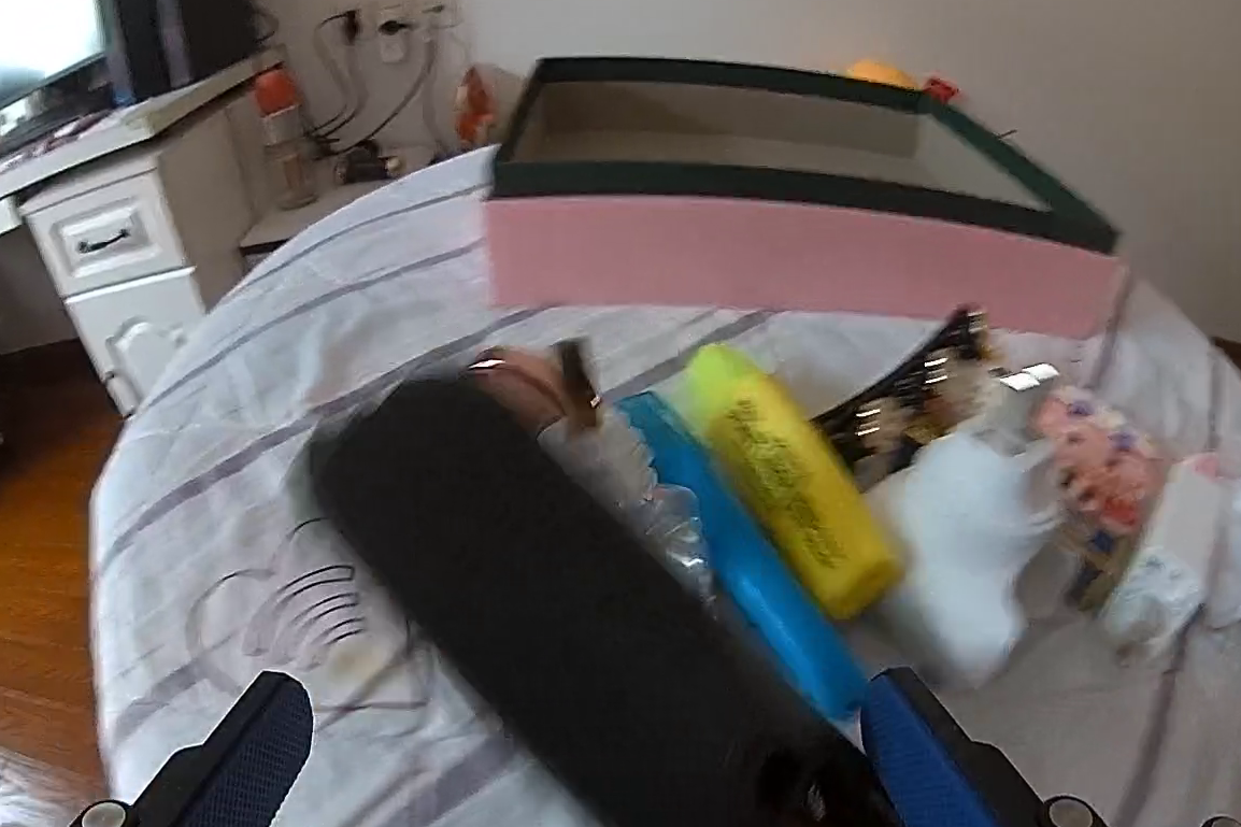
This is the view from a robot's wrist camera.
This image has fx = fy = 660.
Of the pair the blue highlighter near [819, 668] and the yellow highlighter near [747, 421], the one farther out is the yellow highlighter.
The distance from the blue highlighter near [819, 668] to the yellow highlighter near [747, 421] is 7 cm.
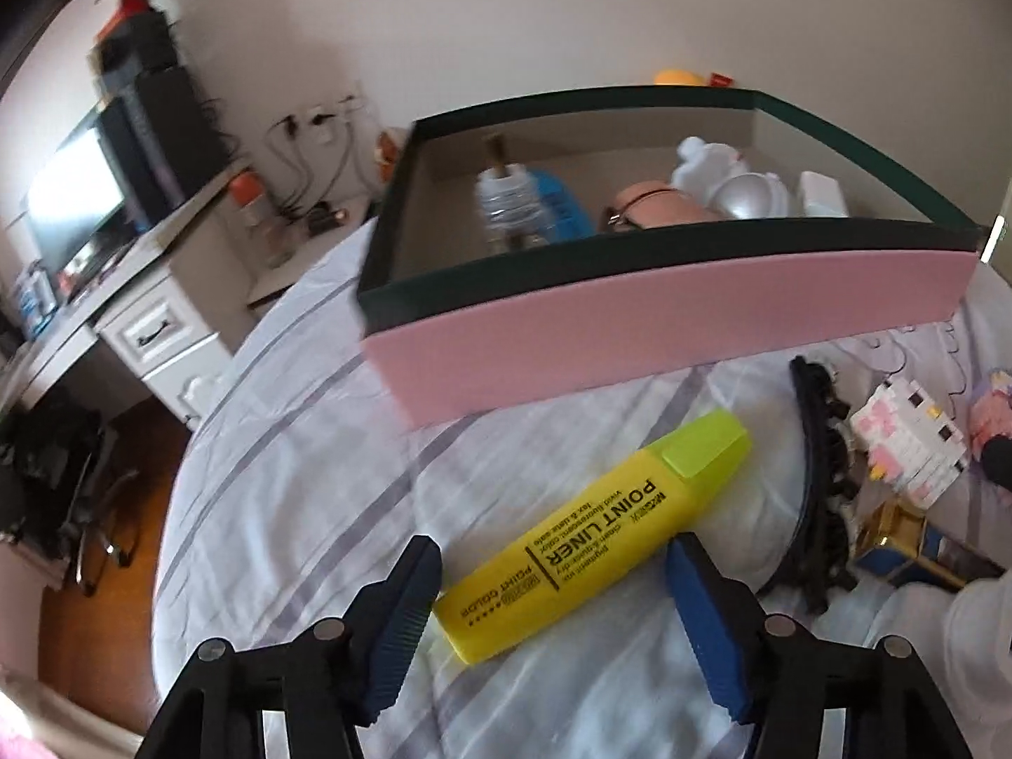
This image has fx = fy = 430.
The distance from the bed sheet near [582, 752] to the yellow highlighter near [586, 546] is 5 cm.
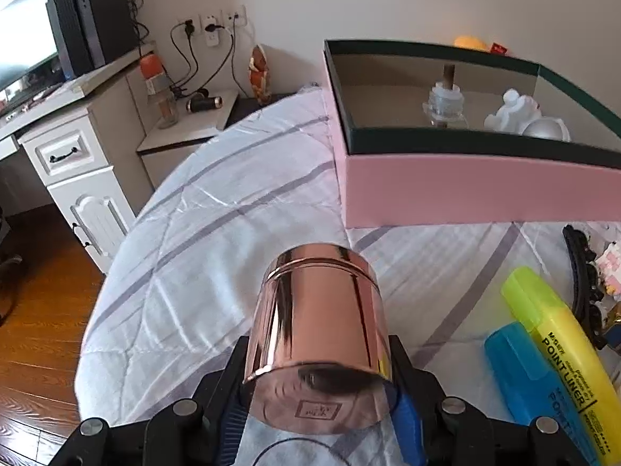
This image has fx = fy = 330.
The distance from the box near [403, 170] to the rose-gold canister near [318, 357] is 11 cm.
